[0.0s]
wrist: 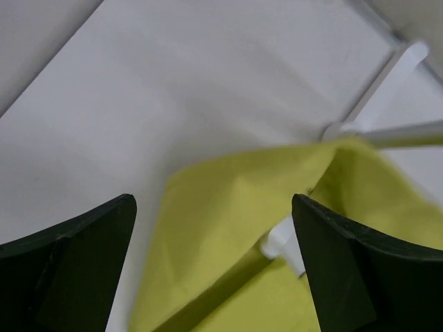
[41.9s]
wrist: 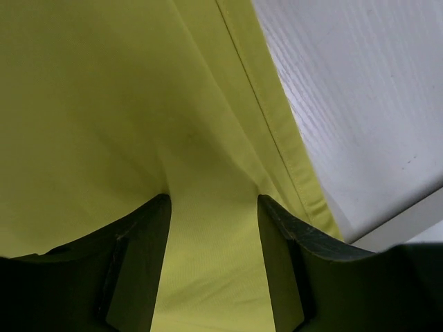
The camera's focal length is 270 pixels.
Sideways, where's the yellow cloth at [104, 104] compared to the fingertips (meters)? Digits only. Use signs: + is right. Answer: -0.048
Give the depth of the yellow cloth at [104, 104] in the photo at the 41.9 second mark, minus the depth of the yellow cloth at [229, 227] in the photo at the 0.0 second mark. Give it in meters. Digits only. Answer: -0.118
